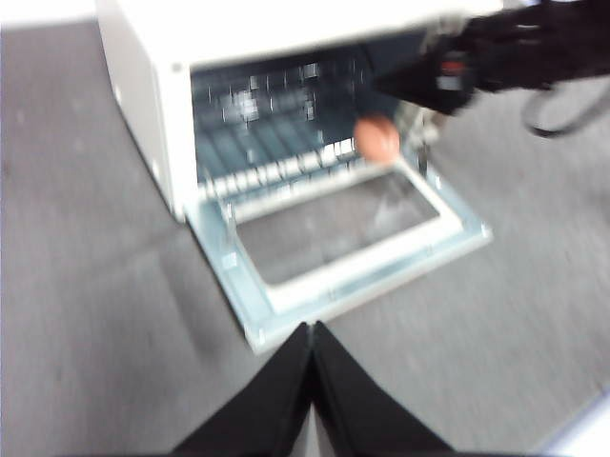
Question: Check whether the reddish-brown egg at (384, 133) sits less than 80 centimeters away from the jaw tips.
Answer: yes

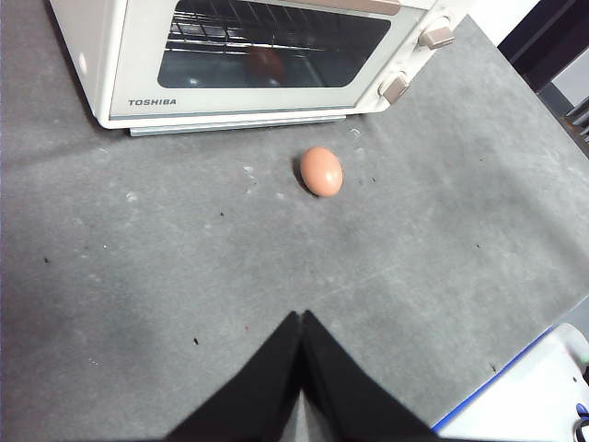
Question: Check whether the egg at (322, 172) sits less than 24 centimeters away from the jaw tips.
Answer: no

